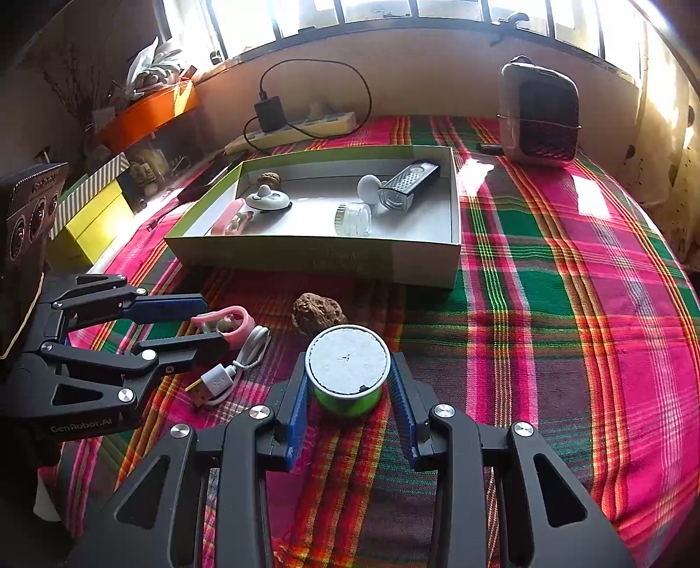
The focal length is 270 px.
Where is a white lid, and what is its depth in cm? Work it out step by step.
Location: (346, 361)
Edges: (305, 361), (390, 361)
Size in the image = 390 - 305 = 85 px
Physical size ≈ 3.3 cm
Depth = focal length · physical size / size in the image = 270 · 3.3 / 85 = 10.5 cm
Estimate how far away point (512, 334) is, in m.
0.129
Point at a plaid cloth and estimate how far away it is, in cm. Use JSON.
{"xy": [565, 326], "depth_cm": 12.3}
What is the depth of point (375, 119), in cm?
45.0
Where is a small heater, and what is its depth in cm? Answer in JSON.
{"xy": [538, 103], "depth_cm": 18.7}
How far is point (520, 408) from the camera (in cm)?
10.3
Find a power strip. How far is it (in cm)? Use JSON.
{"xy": [334, 125], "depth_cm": 38.6}
